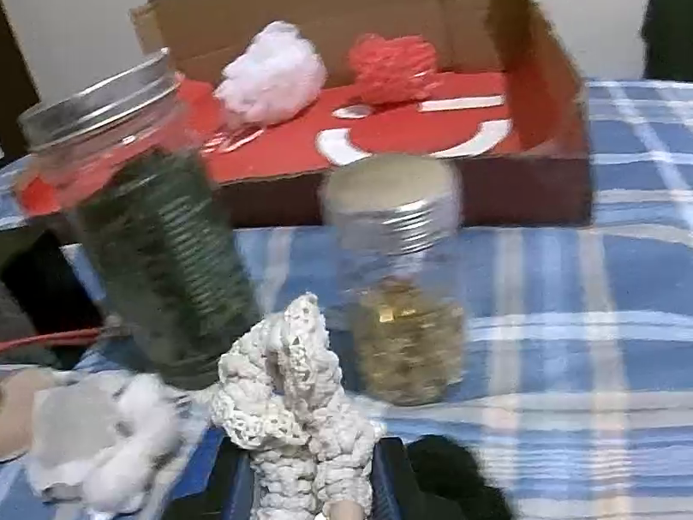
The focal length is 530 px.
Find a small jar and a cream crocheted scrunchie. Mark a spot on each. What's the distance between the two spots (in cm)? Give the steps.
Small jar: at (390, 207), depth ≈ 13.9 cm
Cream crocheted scrunchie: at (280, 401), depth ≈ 11.6 cm
Gap across the image ≈ 5.6 cm
Depth gap = 13.9 - 11.6 = 2.3 cm
Straight-line distance = sqrt(gap across the image^2 + depth gap^2) = sqrt(5.6^2 + 2.3^2) = 6.1 cm
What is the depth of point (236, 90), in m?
0.397
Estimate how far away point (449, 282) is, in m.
0.158
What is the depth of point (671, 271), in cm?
19.4
